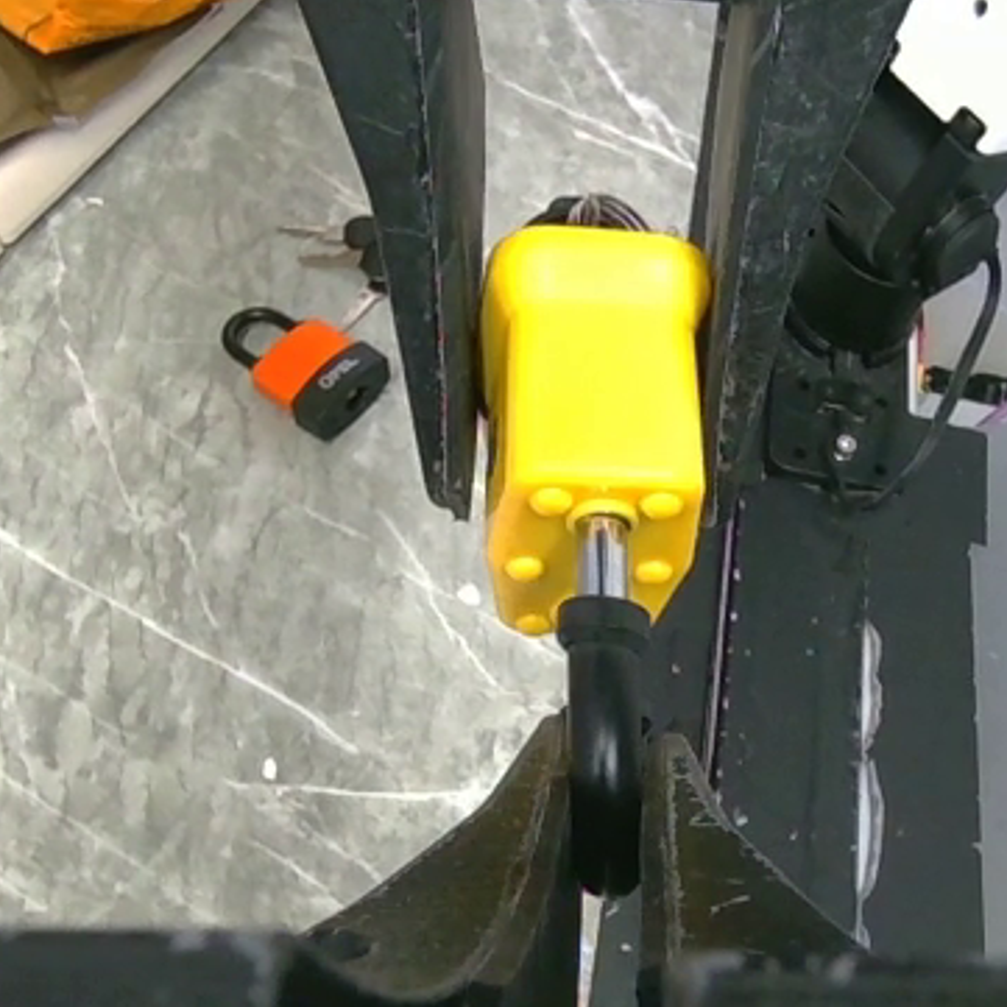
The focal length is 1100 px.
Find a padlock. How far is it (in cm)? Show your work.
Position in the image: (327, 377)
Edge pixels: (270, 397), (330, 327)
Size in the image = sqrt((330 - 270)^2 + (397 - 327)^2) = 92 px
Physical size ≈ 4.1 cm
Depth = focal length * physical size / size in the image = 1100 * 4.1 / 92 = 49.0 cm
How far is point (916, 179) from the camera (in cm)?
42.7
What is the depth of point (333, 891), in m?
0.404
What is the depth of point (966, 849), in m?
0.457
